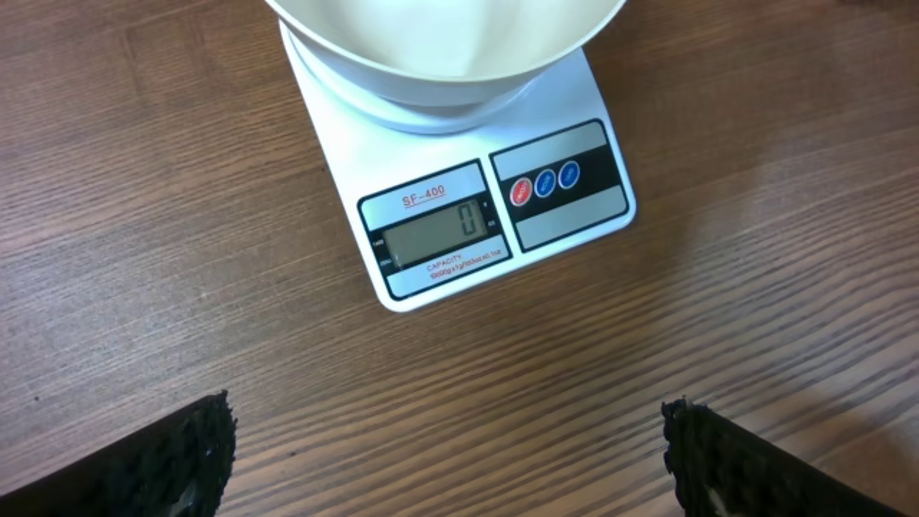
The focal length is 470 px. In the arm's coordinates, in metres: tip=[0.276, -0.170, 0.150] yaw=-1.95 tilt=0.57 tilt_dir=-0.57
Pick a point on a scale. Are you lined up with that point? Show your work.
Scale: at (497, 214)
Where the gripper would land: (422, 351)
Error right in the image ~ 0.037 m
Error up in the image ~ 0.072 m
Image right, in the arm's axes = (cos(yaw), sin(yaw)) = (cos(-1.95), sin(-1.95)) = (-0.370, -0.929)
Image up, in the arm's axes = (-sin(yaw), cos(yaw)) = (0.929, -0.370)
Move = error right * image right + error up * image up = 0.037 * (-0.370, -0.929) + 0.072 * (0.929, -0.370) = (0.053, -0.061) m
New position = tip + move = (0.276, -0.170) + (0.053, -0.061) = (0.329, -0.231) m
Distance to move = sqrt(0.053**2 + (-0.061)**2) = 0.081 m
Lined up (within 0.02 m)? 0.081 >= 0.02, so no
